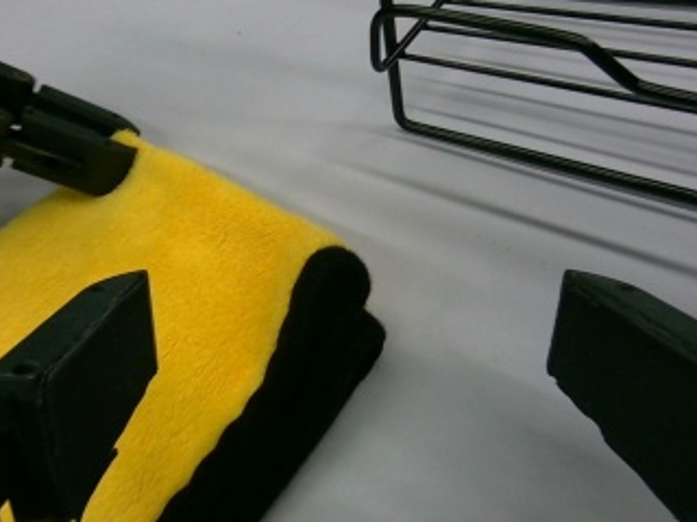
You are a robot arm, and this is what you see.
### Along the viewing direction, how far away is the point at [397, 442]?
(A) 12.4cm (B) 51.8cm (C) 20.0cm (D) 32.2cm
A

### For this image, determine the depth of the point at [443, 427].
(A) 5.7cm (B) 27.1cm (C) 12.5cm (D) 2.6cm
C

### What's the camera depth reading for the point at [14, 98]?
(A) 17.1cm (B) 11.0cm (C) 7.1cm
A

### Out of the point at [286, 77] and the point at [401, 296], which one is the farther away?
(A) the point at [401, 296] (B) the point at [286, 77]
B

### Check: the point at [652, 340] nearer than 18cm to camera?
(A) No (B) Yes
B

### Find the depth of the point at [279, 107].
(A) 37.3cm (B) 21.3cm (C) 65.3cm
B

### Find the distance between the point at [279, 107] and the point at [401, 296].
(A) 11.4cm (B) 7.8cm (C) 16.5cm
A

